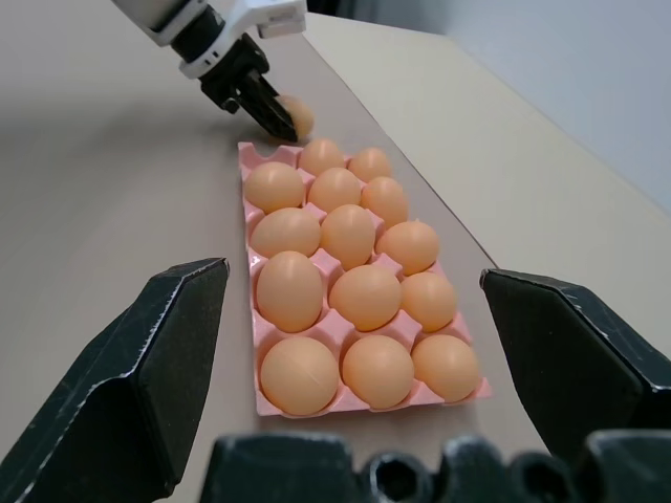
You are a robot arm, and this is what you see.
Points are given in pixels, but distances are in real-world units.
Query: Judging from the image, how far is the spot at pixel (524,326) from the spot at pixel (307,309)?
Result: ~0.162 m
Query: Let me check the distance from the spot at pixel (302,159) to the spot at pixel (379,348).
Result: ~0.186 m
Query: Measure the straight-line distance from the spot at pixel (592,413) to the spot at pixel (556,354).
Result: ~0.011 m
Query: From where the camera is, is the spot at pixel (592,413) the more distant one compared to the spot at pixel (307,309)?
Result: no
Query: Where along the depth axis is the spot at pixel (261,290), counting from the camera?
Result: ~0.238 m
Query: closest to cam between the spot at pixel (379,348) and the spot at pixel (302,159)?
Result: the spot at pixel (379,348)
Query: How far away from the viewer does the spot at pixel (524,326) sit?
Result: ~0.084 m
